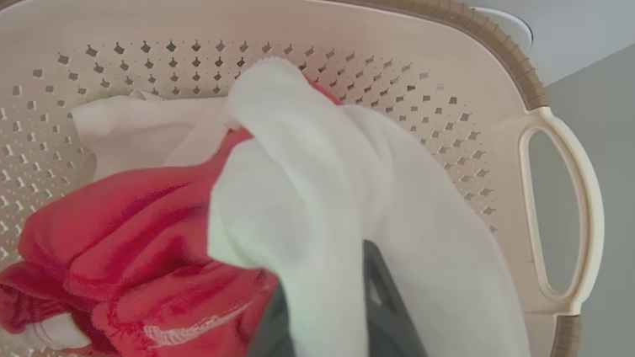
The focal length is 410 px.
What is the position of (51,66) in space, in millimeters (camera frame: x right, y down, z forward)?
(-120, -51, 189)

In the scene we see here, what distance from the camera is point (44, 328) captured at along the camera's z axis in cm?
18.5

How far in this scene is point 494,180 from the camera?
0.225m

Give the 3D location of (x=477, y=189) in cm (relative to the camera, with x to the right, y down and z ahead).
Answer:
(9.4, 0.7, 23.4)

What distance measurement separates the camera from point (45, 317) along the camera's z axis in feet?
0.602

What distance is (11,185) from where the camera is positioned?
20.1cm

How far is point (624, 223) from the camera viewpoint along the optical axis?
16.87 inches

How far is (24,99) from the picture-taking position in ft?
0.632

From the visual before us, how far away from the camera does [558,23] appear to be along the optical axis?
22.0 centimetres

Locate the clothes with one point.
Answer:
[134, 246]

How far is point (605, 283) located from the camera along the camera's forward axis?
41.1 centimetres
